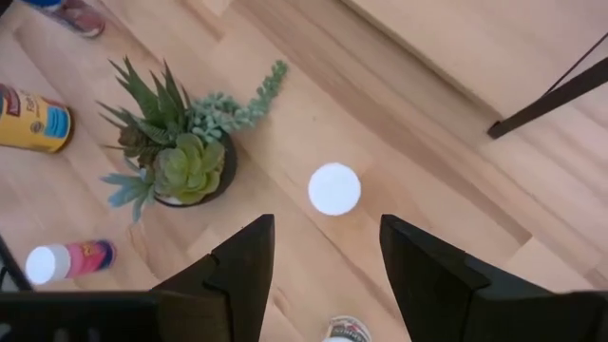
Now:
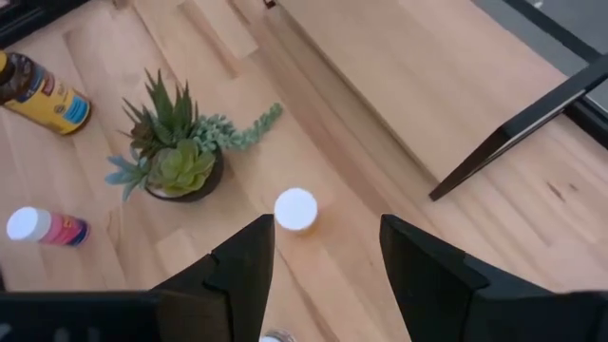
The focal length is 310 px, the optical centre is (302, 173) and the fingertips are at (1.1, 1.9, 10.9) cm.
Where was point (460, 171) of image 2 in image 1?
[534, 108]
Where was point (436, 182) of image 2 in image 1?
[498, 118]
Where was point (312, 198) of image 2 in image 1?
[350, 171]
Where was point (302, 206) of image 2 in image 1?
[340, 184]
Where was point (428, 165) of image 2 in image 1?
[494, 105]
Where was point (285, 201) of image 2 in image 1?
[319, 181]
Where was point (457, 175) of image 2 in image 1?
[530, 112]
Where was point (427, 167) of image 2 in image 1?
[491, 107]
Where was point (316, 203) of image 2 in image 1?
[358, 179]
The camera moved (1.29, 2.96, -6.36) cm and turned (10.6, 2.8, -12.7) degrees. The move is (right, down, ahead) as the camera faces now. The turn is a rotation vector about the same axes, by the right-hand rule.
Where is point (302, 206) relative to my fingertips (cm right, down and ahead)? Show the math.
Same point in image 1: (340, 184)
Lens distortion: small
With the camera's turn undone = (340, 184) rotated by (-10.6, -2.8, 12.7) degrees = (316, 249)
Disparity in y = 249 − 206 = 43 px
Pixels from centre = 249 − 173 = 76 px
Depth = (focal length × move down − pixels from centre × move ahead) ÷ disparity = (310 × 2.96 − 76 × (-6.36)) ÷ 43 = (917.6 − (-483.36)) ÷ 43 = 1400.96 ÷ 43 = 32.6 cm
Right of the camera = (x − centre x) × depth ÷ focal length = (302 − 302) × 32.6 ÷ 310 = 0.0 cm
Down from the camera = (y − centre y) × depth ÷ focal length = (206 − 173) × 32.6 ÷ 310 = 3.5 cm
From the fingertips = (right, down, depth) − fingertips = (0.0, 3.5, 32.6) − (1.1, 1.9, 10.9) = (-1.1, 1.6, 21.7) cm
If I closed now, would that point be between the fingertips? no
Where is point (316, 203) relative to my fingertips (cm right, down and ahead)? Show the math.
Same point in image 1: (358, 179)
Lens distortion: small
With the camera's turn undone = (358, 179) rotated by (-10.6, -2.8, 12.7) degrees = (335, 247)
Disparity in y = 247 − 203 = 44 px
Pixels from centre = 247 − 173 = 74 px
Depth = (focal length × move down − pixels from centre × move ahead) ÷ disparity = (310 × 2.96 − 74 × (-6.36)) ÷ 44 = (917.6 − (-470.64)) ÷ 44 = 1388.24 ÷ 44 = 31.6 cm
Right of the camera = (x − centre x) × depth ÷ focal length = (316 − 302) × 31.6 ÷ 310 = 1.4 cm
Down from the camera = (y − centre y) × depth ÷ focal length = (203 − 173) × 31.6 ÷ 310 = 3.1 cm
From the fingertips = (right, down, depth) − fingertips = (1.4, 3.1, 31.6) − (1.1, 1.9, 10.9) = (0.3, 1.2, 20.7) cm
If I closed now, would that point be between the fingertips? no
